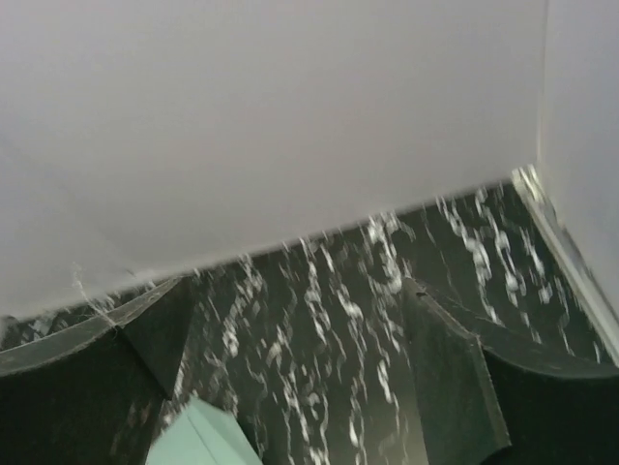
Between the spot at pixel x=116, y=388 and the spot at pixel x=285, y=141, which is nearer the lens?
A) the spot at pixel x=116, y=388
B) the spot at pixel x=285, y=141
A)
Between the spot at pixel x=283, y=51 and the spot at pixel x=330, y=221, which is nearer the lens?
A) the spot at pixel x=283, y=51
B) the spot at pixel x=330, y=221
A)
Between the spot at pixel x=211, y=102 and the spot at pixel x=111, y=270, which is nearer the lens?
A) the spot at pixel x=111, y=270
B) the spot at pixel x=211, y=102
B)
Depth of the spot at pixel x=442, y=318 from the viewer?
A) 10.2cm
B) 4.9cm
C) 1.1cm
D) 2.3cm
A)
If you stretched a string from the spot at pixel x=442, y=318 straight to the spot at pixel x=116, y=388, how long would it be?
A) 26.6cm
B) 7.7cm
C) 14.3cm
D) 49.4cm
B)
